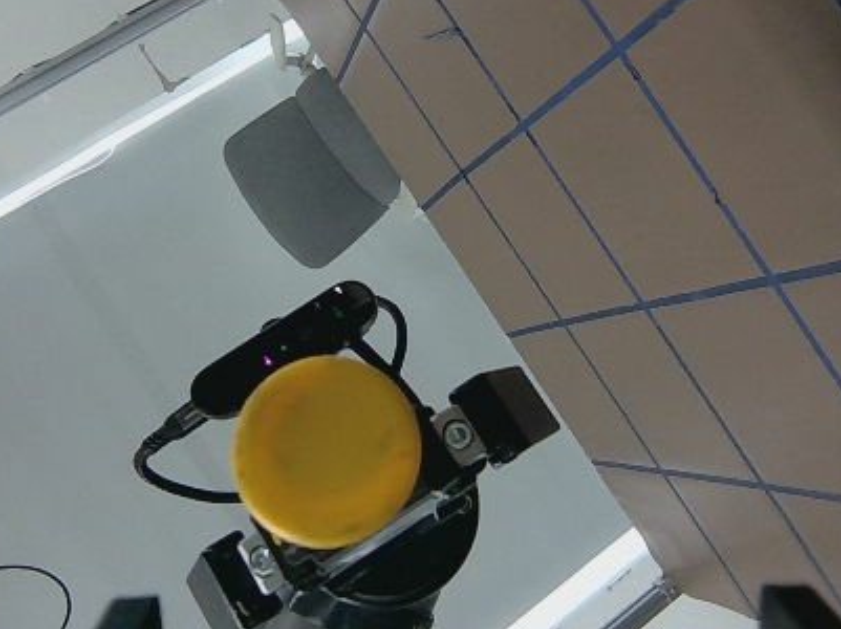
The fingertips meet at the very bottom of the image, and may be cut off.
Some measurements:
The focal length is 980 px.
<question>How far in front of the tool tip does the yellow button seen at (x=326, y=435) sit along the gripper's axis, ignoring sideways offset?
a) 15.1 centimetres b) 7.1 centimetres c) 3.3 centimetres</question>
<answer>b</answer>
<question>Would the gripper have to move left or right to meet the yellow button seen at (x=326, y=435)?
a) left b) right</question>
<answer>a</answer>
